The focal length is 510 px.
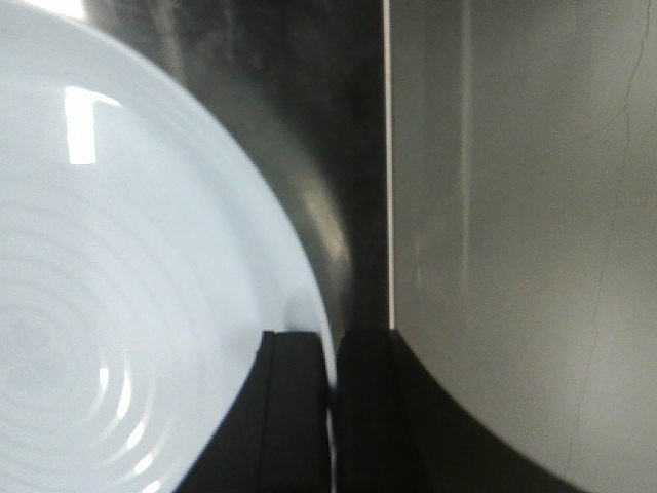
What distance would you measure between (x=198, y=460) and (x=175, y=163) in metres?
0.078

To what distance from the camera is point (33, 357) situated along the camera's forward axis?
149mm

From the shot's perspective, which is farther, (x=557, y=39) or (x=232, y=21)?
(x=557, y=39)

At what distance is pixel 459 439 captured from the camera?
7.3 cm

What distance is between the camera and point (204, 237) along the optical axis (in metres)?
0.140

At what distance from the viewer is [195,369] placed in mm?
154

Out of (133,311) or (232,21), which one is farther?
(133,311)

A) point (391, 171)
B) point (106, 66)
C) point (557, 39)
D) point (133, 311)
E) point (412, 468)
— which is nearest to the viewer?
point (412, 468)

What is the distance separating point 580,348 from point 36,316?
2.967 ft

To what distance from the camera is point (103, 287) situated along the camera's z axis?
0.508ft

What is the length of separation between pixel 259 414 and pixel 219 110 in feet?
0.270

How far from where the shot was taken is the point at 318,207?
0.452 feet

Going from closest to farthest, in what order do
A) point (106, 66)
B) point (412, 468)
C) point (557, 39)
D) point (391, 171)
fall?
point (412, 468) < point (106, 66) < point (391, 171) < point (557, 39)

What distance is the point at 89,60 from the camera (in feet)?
0.384

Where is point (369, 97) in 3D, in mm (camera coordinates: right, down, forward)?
(10, -35, 131)

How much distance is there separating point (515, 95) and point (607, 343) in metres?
0.444

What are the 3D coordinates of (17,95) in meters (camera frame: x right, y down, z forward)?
(-0.080, -0.035, 0.132)

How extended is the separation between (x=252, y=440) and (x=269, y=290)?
0.177 ft

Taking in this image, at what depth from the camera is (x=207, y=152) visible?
0.403 ft

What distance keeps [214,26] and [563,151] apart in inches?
32.53

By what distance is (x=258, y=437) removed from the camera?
0.251ft

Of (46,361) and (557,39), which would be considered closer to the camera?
(46,361)

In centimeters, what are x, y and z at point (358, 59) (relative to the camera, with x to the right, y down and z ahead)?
(0.8, -4.4, 13.0)
